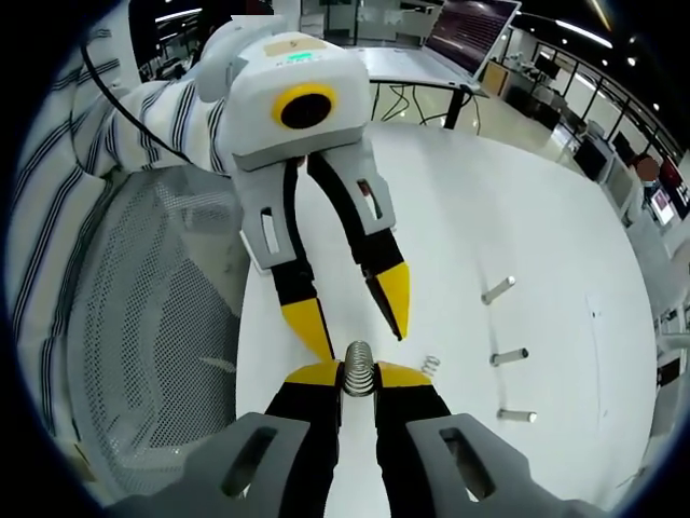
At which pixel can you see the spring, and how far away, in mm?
(358, 382), 99 mm

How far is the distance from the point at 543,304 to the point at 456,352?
0.179 metres

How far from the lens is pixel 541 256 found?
11.71 inches

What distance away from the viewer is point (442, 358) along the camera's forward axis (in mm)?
225

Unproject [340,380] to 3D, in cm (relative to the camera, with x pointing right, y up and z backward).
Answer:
(-0.7, -5.5, -9.8)

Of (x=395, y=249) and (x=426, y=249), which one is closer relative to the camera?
(x=395, y=249)

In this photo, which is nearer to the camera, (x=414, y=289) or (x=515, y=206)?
(x=414, y=289)

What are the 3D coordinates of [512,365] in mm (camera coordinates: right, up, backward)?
(200, -128, -217)

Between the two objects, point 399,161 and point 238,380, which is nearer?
point 238,380

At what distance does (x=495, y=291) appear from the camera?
0.235m

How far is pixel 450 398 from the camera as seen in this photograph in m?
0.203

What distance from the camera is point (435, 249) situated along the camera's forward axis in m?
0.292

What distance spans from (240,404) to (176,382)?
7.6cm

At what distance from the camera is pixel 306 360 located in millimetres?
221

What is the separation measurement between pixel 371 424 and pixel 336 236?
22.8cm

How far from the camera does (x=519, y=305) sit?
255 millimetres

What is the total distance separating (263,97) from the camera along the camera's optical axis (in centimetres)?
6.6

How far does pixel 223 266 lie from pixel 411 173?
0.329 metres
